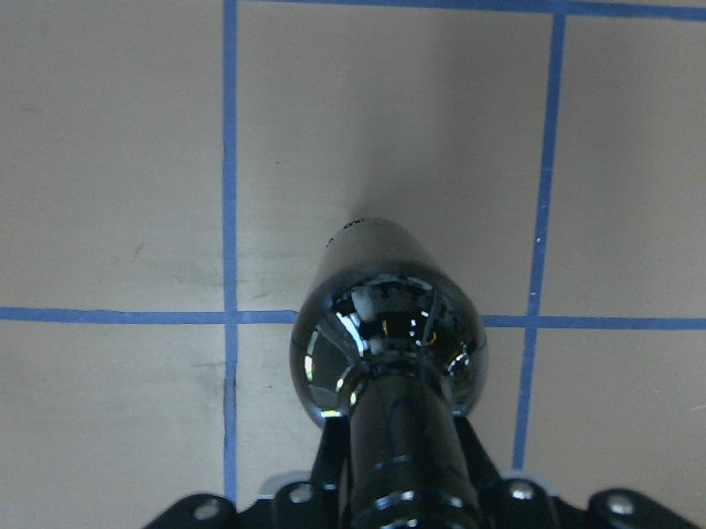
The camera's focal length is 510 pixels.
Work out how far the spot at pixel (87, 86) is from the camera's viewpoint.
37.0 cm.
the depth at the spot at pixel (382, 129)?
38.3 cm.
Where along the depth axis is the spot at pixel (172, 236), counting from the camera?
38.9 cm.
